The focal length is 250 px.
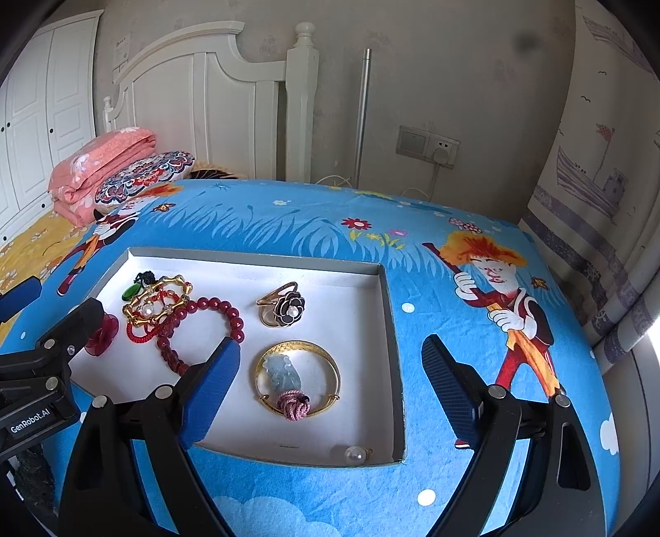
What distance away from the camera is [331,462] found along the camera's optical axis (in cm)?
12.9

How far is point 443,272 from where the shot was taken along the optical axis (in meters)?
0.287

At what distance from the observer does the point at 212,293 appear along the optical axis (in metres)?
0.227

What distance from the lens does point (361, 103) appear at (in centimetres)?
54.8

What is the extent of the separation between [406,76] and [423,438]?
0.776 meters

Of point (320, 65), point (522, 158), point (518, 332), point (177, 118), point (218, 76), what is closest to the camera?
point (518, 332)

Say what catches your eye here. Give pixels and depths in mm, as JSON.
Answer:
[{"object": "blue bed cover", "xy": [433, 289], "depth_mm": 263}, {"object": "white tray", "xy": [264, 264], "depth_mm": 239}]

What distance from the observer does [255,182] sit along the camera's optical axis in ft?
1.450

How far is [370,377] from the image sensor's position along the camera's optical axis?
0.582 feet

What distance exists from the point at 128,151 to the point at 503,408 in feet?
4.388

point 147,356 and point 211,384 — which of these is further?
point 147,356

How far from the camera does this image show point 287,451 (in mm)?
132

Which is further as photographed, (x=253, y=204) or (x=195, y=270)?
(x=253, y=204)

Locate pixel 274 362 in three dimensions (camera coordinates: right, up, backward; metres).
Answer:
(-0.040, -0.063, -0.170)

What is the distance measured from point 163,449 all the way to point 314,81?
0.830 meters

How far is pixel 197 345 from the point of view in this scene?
0.608ft

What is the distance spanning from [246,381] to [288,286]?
0.091 m

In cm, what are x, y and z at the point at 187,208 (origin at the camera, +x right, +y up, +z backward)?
(-23.9, 10.7, -36.4)
